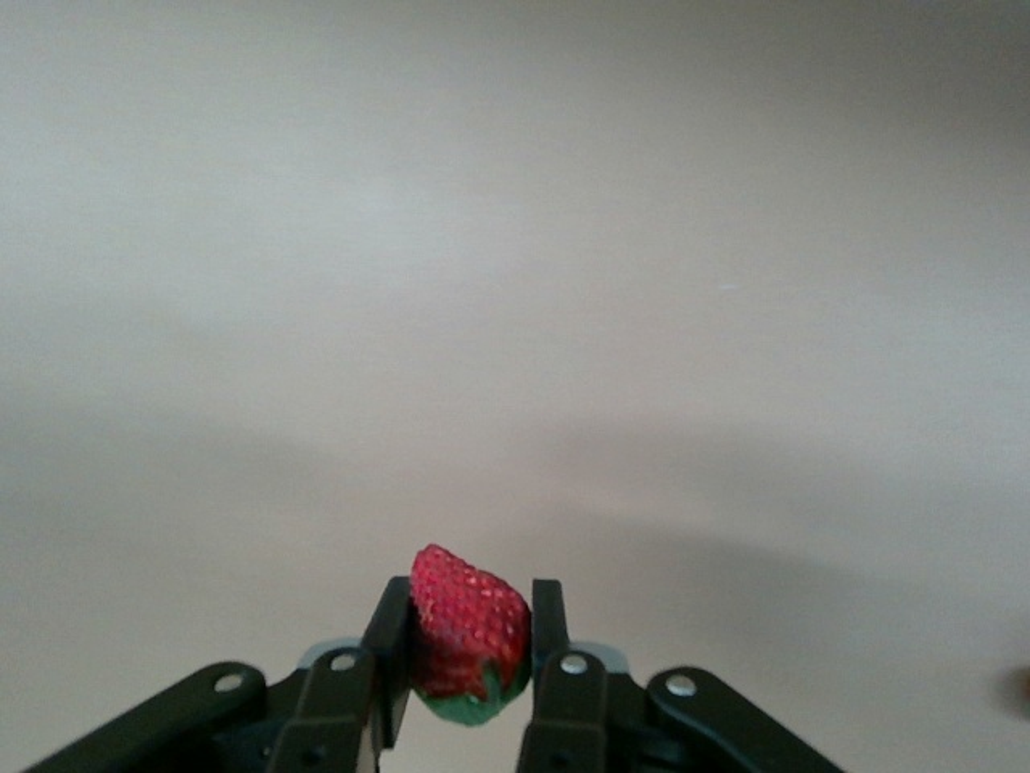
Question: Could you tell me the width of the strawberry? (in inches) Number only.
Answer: 1.0

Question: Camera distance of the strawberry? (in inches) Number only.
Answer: 5.0

